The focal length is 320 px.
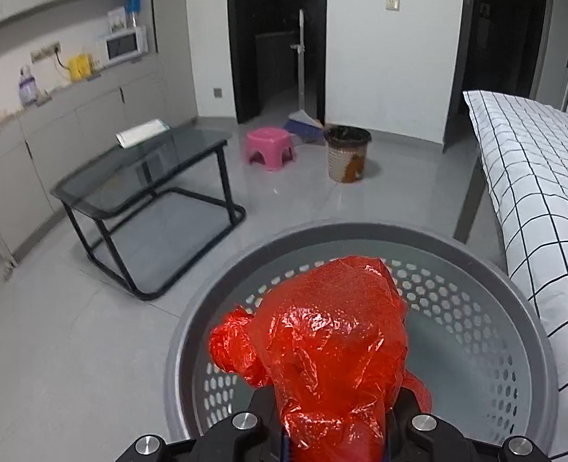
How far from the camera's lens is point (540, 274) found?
0.205 meters

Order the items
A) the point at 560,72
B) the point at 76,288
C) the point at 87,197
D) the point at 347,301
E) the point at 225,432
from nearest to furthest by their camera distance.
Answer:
the point at 225,432 → the point at 347,301 → the point at 87,197 → the point at 76,288 → the point at 560,72

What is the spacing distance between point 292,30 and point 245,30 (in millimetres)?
786

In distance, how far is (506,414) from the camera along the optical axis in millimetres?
162

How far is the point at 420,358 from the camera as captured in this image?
0.310 m

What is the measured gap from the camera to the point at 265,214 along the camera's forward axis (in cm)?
159.2

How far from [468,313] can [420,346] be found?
8.6 centimetres

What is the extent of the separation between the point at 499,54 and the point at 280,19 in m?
2.311

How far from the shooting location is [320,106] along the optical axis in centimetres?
237.3

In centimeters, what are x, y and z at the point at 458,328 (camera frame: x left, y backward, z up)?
(-16.2, -25.5, -8.8)

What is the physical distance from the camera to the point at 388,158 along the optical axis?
2.009 meters

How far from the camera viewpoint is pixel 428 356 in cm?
29.9

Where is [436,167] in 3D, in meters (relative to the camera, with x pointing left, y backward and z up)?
(-0.975, -1.904, 0.443)

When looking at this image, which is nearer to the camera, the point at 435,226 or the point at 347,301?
the point at 347,301

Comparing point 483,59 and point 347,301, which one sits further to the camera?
point 483,59

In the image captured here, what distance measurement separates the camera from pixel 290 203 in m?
1.652

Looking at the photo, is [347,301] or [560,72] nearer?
[347,301]

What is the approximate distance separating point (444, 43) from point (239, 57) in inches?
63.05

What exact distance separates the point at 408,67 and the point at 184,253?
1.836 m

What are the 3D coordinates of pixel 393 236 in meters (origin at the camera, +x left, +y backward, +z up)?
(-0.095, -0.269, -0.003)

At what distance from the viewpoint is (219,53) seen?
2443 millimetres

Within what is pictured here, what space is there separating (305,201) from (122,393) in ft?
4.046

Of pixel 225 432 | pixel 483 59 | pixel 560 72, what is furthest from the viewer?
pixel 483 59
